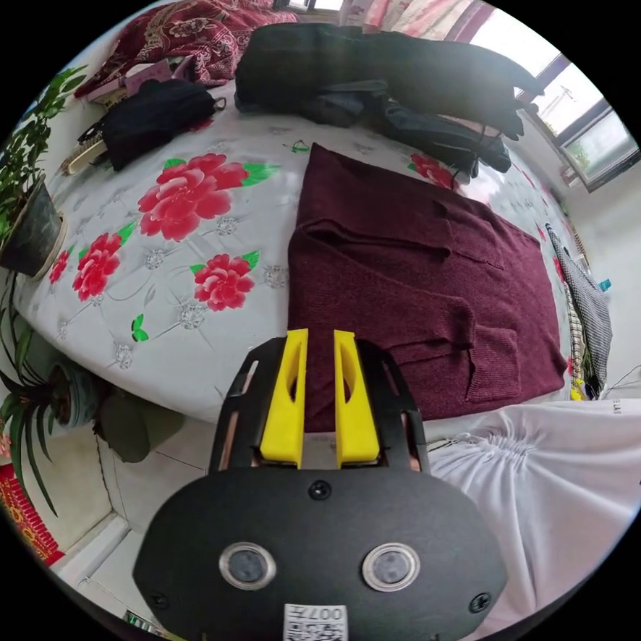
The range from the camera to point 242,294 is 23.4 cm.
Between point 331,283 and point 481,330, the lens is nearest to point 331,283.
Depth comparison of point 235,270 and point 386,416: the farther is point 235,270.
